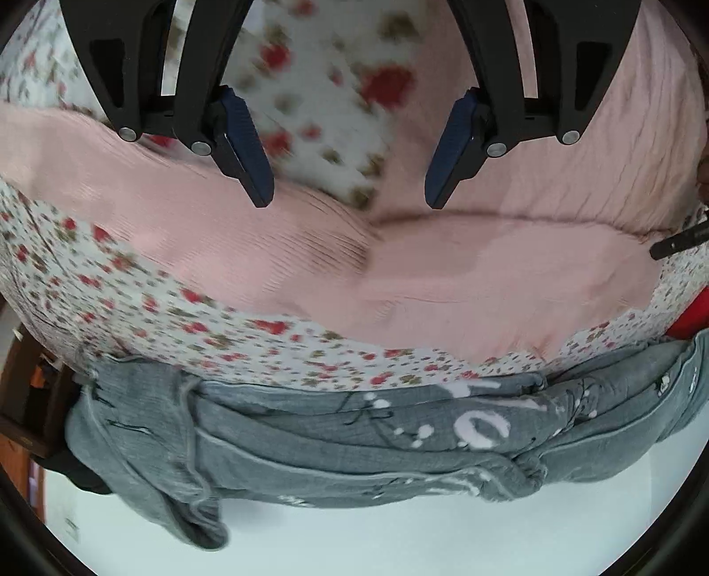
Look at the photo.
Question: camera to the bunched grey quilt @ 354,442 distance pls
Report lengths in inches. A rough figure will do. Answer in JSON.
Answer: {"estimate_in": 13}

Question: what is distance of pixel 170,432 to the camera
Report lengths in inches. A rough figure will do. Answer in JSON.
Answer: {"estimate_in": 12}

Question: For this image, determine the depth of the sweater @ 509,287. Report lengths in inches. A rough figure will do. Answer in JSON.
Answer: {"estimate_in": 8}

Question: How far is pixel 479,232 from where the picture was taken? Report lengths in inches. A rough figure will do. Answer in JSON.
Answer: {"estimate_in": 6}

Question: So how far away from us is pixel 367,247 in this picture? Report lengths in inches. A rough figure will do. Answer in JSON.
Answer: {"estimate_in": 6}

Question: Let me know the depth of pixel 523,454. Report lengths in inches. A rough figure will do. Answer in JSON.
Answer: {"estimate_in": 13}

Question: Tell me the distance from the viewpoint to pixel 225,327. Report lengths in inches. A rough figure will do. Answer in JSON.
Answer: {"estimate_in": 10}

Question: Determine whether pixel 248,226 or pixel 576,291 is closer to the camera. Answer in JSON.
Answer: {"estimate": "pixel 248,226"}

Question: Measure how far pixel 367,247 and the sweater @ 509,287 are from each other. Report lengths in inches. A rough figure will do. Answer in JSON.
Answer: {"estimate_in": 5}

